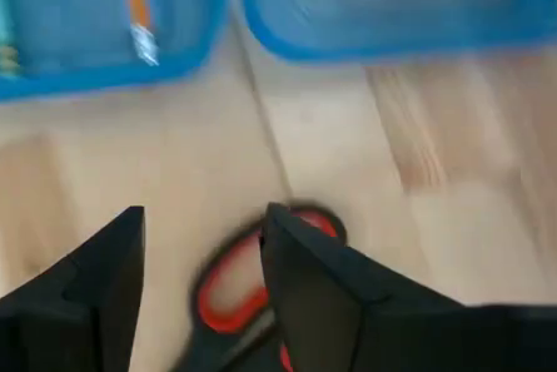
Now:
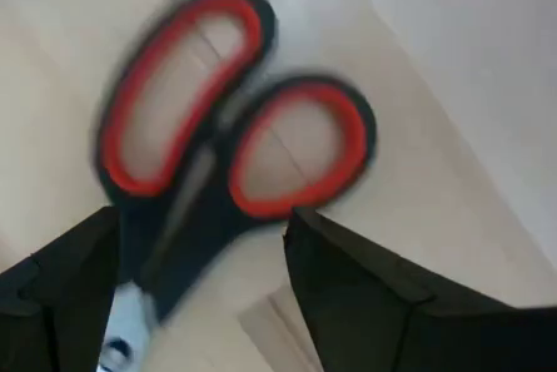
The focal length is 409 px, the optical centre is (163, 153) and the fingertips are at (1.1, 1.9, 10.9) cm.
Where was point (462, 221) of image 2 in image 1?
out of view
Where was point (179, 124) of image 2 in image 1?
[258, 288]
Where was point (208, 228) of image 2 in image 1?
out of view
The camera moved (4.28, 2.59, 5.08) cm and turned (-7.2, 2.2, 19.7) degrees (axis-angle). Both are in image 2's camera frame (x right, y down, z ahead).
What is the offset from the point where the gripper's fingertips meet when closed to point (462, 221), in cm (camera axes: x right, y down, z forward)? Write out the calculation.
Match in image 1: out of view, so can't triangulate
Depth ≈ 11.8 cm
Right of the camera ≈ 8.8 cm
Down from the camera ≈ 2.0 cm
From the fingertips = (right, down, depth) − fingertips = (8.8, 2.0, 11.8) − (1.1, 1.9, 10.9) = (7.7, 0.1, 0.9) cm
Is that point where the fingertips would close? no
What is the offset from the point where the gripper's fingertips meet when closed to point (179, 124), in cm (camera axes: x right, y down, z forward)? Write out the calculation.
Match in image 1: (258, 288)
Lens distortion: small
With the camera's turn undone = (258, 288) rotated by (7.2, -2.2, -19.7) degrees = (269, 198)
Shift in x = 269 − 179 = 90 px
Pixels from centre = 269 − 163 = 106 px
Depth = (focal length × move right − pixels from centre × move ahead) / shift = (409 × 4.28 − 106 × 5.08) / 90 = (1750.52 − 538.48) / 90 = 1212.04 / 90 = 13.5 cm
Right of the camera = (x − centre x) × depth / focal length = (179 − 163) × 13.5 / 409 = 0.5 cm
Down from the camera = (y − centre y) × depth / focal length = (124 − 153) × 13.5 / 409 = -1.0 cm
From the fingertips = (right, down, depth) − fingertips = (0.5, -1.0, 13.5) − (1.1, 1.9, 10.9) = (-0.6, -2.9, 2.6) cm
Is that point where the fingertips would close? no
